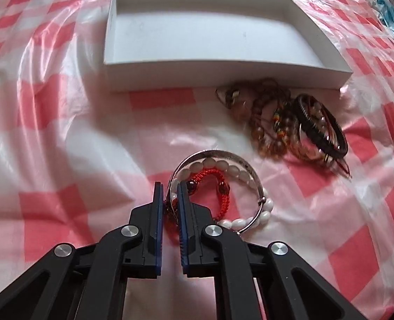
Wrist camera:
How far does the camera sit from the empty white box at (203,74)?
1: 17.4 centimeters 2: 35.1 centimeters
1

How far does the camera sit from the point at (40,127)?
1: 4.8 centimeters 2: 9.8 centimeters 3: 14.0 centimeters 4: 6.8 centimeters
3

depth from camera for the point at (257,129)
1: 8.7 centimeters 2: 18.1 centimeters
2

For the point at (230,132) and the point at (235,205), which is farther from the camera?
1: the point at (235,205) 2: the point at (230,132)
2

I'm wondering how far the empty white box at (203,74) is from the point at (333,155).
1: 24.1 centimeters 2: 14.4 centimeters 3: 67.5 centimeters 4: 40.3 centimeters
2

In this image, is the point at (253,62) over 14 centimeters away from the camera?
1: No 2: Yes
2

